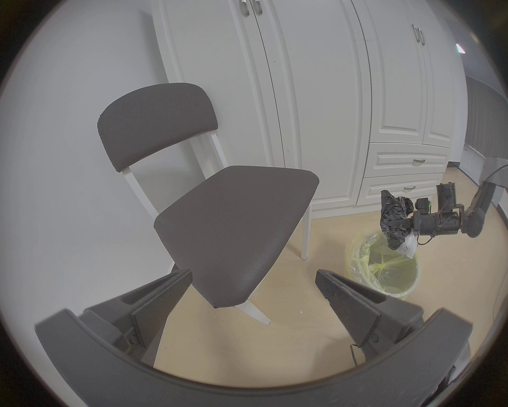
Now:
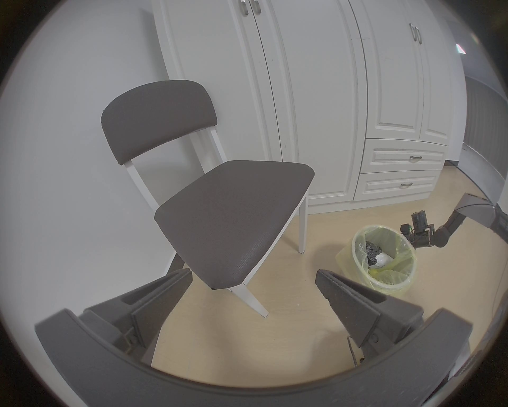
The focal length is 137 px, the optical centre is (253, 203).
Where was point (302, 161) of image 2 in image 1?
[305, 167]
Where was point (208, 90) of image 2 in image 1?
[208, 93]
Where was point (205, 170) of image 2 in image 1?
[205, 175]
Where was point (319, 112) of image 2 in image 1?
[322, 116]
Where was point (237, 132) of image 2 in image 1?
[238, 136]
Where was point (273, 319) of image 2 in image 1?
[276, 327]
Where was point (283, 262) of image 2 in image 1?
[286, 269]
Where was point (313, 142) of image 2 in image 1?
[317, 147]
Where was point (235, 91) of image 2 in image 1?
[236, 94]
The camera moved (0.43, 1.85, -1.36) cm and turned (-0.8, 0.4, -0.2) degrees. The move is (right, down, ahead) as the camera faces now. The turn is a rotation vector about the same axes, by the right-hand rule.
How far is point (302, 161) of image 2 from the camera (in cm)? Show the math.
Match in image 1: (305, 167)
Lens distortion: small
Without the rotation = (305, 167) rotated by (0.8, -0.4, 0.2) degrees = (304, 165)
Disparity in y = 165 - 161 = 4 px, too small to triangulate
Estimated depth: about 60.0 cm
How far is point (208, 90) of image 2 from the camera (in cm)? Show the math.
Match in image 1: (208, 93)
Lens distortion: too large to triangulate
Estimated depth: about 43.0 cm
